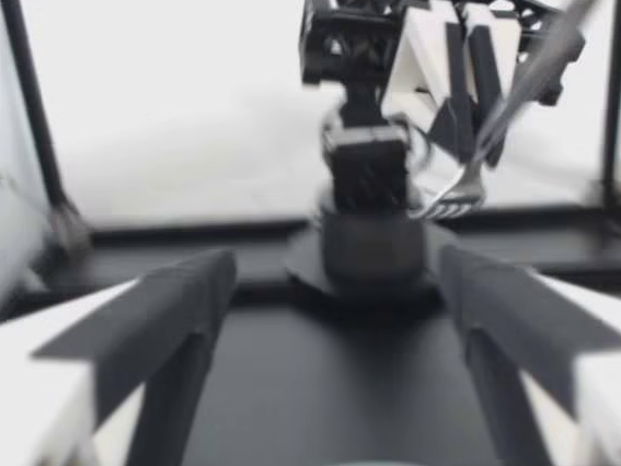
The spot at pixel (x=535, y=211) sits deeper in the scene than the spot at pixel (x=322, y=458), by 14 inches.
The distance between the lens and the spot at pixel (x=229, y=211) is 43 inches.
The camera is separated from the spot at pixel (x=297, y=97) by 42 inches.
